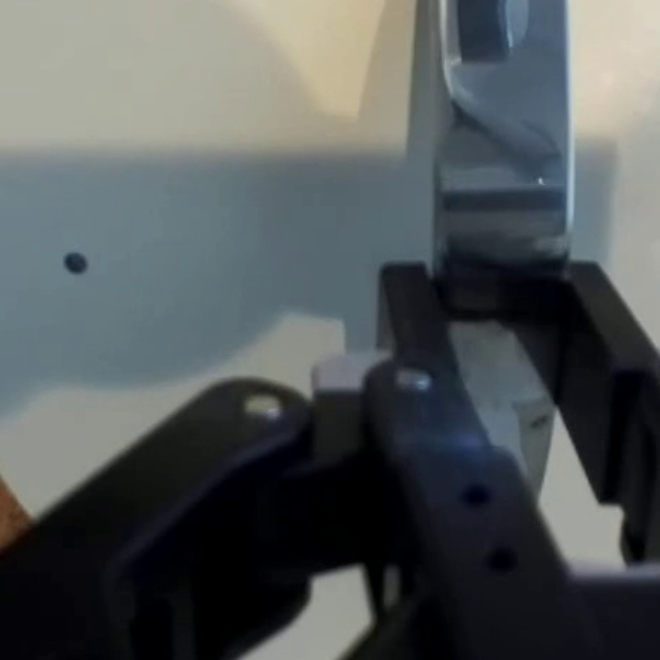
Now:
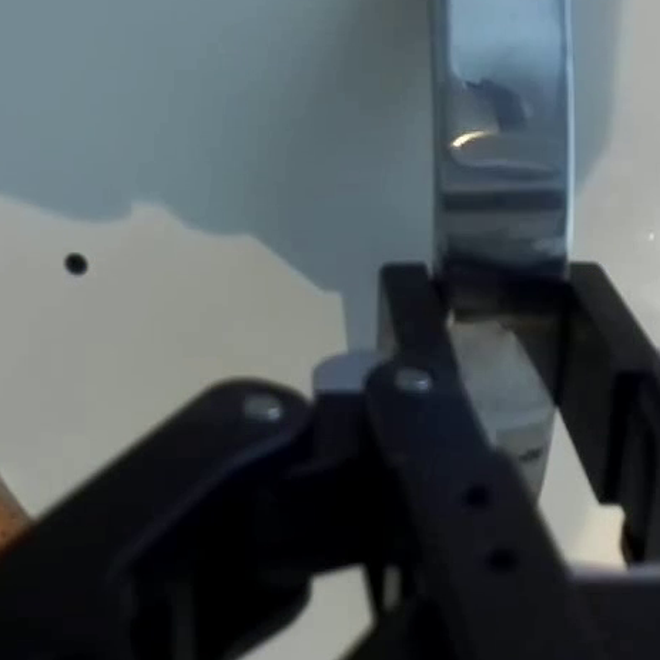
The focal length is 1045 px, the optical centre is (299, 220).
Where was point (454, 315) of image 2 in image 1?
moved
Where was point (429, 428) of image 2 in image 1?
on the gripper
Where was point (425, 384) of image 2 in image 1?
on the gripper
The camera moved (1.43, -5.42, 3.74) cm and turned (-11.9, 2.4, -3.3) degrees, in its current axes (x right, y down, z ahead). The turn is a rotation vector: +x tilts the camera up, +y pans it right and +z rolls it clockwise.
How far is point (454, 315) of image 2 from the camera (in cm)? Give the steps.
Match in image 1: it moved, so can't triangulate
Depth: about 16.5 cm
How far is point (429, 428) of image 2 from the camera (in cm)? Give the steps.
Match in image 1: it moves with the camera, so can't triangulate
Depth: about 11.4 cm
